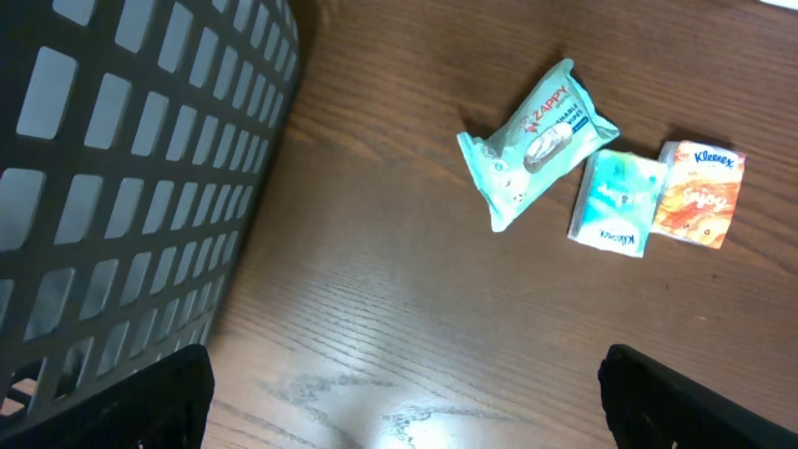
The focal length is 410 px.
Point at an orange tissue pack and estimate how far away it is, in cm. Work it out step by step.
Location: (700, 197)
Opposite edges: (683, 240), (707, 144)
Apparent span = sqrt((707 - 683)**2 + (240 - 144)**2) = 99 px
Physical span ~ 7.2 cm
Distance = focal length * physical span / apparent span = 410 * 7.2 / 99 = 29.8 cm
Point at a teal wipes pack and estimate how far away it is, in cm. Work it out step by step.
Location: (555, 131)
Opposite edges: (476, 185), (592, 103)
Apparent span = sqrt((592 - 476)**2 + (185 - 103)**2) = 142 px
Physical span ~ 10.3 cm
Distance = focal length * physical span / apparent span = 410 * 10.3 / 142 = 29.7 cm
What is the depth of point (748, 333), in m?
0.327
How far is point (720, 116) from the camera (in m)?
0.322
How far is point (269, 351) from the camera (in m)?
0.358
